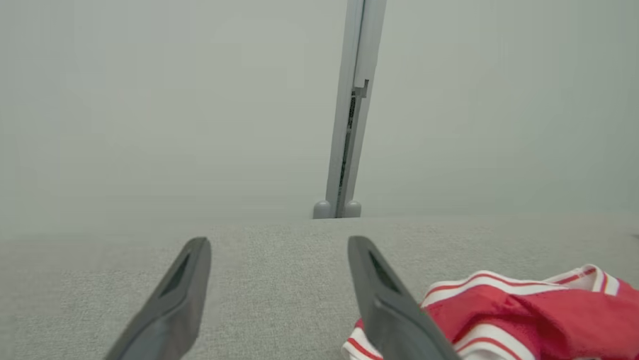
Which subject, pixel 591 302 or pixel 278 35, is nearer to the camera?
pixel 591 302

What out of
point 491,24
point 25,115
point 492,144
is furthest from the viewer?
point 492,144

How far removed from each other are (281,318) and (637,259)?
0.435 meters

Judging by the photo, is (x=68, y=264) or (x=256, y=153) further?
(x=256, y=153)

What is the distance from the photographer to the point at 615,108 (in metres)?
0.897

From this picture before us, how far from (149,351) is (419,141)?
79.5cm

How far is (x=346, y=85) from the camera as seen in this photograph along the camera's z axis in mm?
725

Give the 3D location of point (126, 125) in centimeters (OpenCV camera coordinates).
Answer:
(-36.9, -10.5, 64.7)

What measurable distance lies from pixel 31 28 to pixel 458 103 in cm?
81.7

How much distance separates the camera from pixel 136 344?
0.061 m

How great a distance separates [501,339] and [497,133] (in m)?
0.774

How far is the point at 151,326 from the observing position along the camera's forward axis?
0.066 meters

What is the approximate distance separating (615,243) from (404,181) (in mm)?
425

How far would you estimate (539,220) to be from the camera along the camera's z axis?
0.518 meters

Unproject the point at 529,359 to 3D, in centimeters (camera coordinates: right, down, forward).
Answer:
(10.0, 8.5, 16.2)

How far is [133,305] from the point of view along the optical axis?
26.0 cm

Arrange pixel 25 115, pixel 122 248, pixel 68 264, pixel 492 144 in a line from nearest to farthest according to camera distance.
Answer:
pixel 68 264, pixel 122 248, pixel 25 115, pixel 492 144

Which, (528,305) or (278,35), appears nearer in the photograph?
(528,305)

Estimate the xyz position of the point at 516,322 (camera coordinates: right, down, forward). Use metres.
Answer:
(0.100, 0.072, 0.176)

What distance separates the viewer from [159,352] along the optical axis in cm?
6.2

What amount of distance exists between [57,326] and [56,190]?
54.6cm

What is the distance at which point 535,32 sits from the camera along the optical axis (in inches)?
30.49

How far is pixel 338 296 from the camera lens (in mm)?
292
